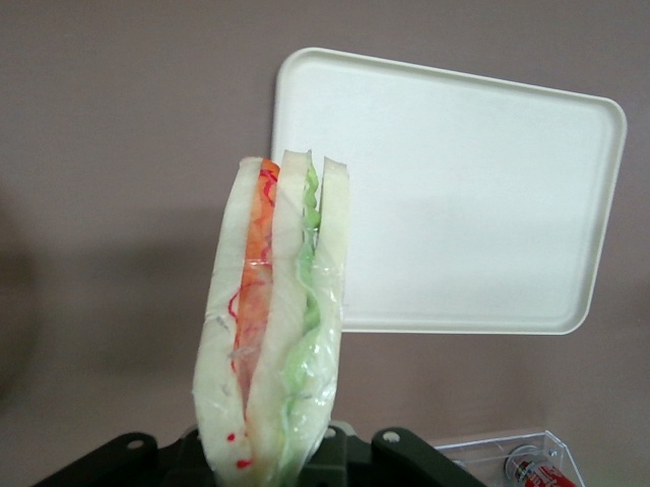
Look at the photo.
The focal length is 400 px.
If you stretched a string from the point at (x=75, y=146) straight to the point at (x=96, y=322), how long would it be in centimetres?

~15.9cm

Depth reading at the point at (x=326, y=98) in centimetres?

~37.1cm

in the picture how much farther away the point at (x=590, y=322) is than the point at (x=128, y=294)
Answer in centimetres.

~11.2cm

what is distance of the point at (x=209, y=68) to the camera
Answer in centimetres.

~34.8cm

